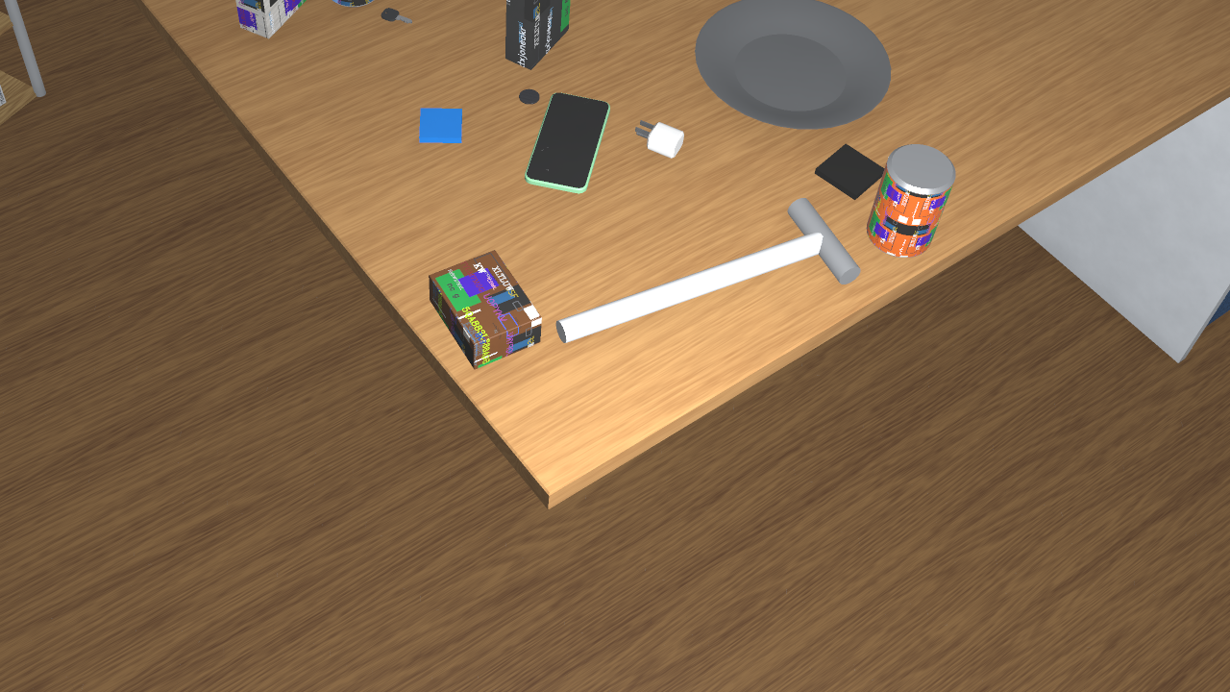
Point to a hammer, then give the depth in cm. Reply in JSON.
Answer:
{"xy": [722, 276], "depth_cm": 153.3}

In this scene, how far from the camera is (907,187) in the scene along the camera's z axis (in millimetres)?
1515

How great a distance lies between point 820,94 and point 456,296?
557 millimetres

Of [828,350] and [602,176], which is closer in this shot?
[602,176]

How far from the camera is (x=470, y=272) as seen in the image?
1484mm

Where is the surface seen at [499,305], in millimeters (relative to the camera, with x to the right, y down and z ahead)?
(-117, -41, 1461)

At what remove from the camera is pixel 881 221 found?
157.2cm

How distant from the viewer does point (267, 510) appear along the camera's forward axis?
7.824 feet

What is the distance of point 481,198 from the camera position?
5.268 ft

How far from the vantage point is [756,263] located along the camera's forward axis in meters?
1.55

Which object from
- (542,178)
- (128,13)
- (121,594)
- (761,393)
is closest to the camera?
(542,178)

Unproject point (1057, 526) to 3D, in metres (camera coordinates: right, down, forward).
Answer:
(0.762, 0.310, 2.483)

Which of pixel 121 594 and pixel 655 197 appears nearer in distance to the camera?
pixel 655 197

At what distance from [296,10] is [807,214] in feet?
2.24

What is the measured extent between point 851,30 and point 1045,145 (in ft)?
0.91

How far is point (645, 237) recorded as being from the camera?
1589 mm

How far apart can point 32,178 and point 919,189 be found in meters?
1.93

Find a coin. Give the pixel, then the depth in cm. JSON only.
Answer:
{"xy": [528, 96], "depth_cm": 170.7}

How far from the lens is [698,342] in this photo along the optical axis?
150.6 centimetres
